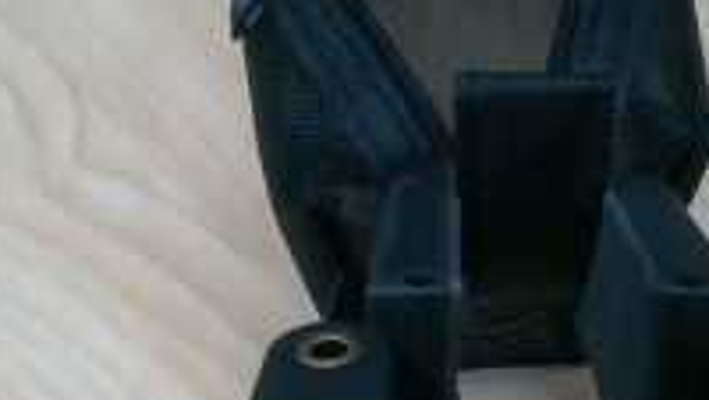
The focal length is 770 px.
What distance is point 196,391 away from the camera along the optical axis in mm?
160

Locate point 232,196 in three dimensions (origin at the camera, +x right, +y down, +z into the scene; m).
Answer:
(-0.029, -0.001, 0.194)

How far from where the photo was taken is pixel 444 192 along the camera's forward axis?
0.09 metres

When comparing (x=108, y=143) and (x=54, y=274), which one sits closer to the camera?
(x=54, y=274)

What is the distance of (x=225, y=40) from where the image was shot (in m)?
0.24

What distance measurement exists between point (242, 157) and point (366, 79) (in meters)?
0.11

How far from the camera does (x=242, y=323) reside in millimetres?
169

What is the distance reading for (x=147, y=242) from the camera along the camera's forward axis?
0.19 metres

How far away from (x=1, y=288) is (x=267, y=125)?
10.6 cm

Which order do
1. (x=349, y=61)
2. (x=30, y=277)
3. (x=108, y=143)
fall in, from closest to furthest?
(x=349, y=61), (x=30, y=277), (x=108, y=143)

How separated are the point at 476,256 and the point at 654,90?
0.03 m

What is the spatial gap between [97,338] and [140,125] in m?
0.07

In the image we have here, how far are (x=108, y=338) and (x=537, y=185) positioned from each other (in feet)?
0.38

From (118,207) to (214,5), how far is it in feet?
0.27

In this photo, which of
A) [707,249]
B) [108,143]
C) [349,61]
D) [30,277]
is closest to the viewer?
[707,249]

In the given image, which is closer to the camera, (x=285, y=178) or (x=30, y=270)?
(x=285, y=178)

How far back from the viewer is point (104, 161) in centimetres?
20.8

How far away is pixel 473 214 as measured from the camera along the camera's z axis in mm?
90

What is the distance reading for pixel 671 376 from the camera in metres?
0.07

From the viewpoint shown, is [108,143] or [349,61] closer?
[349,61]

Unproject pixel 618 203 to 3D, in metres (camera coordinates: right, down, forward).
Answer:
(0.030, 0.000, 0.085)

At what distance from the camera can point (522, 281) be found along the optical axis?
0.09 m

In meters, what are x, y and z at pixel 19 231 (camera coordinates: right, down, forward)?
(-0.079, 0.008, 0.195)
